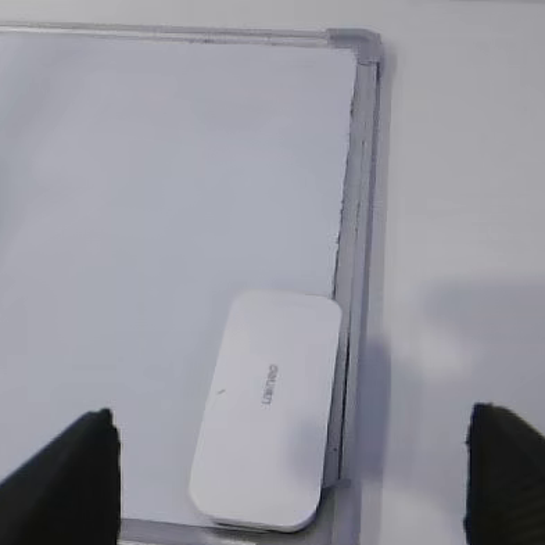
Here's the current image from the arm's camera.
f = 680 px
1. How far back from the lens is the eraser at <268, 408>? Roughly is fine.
It's 0.33 m away.
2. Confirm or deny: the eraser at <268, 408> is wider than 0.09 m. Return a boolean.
False
